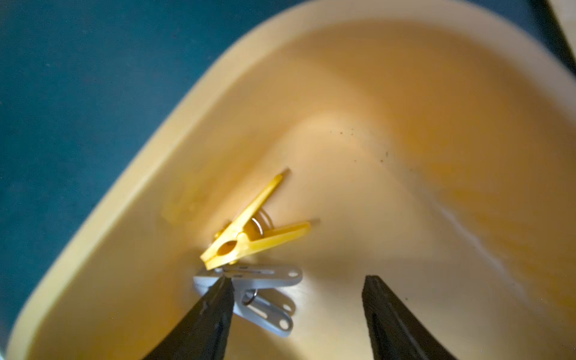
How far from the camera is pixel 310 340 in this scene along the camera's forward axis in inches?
4.52

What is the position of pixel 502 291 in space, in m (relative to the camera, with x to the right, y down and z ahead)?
(0.111, 0.055, 0.104)

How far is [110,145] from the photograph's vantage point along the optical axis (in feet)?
0.389

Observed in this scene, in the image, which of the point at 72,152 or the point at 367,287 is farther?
the point at 72,152

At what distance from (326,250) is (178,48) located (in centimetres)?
13.3

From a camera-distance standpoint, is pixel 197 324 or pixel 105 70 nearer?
pixel 197 324

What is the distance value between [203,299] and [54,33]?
0.542 feet

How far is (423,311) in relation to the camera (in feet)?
0.354

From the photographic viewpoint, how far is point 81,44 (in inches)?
4.59

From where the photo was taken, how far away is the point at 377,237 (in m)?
0.108

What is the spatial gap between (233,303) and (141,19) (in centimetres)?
15.2

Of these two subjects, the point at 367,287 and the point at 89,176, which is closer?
the point at 367,287

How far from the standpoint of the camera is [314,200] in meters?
0.110

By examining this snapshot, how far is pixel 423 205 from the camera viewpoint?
0.105 metres

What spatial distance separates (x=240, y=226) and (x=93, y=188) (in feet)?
0.310

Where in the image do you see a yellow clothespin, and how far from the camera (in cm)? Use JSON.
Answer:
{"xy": [249, 237], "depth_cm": 10.5}

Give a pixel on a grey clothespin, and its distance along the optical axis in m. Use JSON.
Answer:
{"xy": [268, 274], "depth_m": 0.110}

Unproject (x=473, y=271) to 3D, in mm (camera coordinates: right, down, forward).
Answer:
(97, 45, 105)

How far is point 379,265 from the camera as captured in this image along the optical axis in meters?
0.108
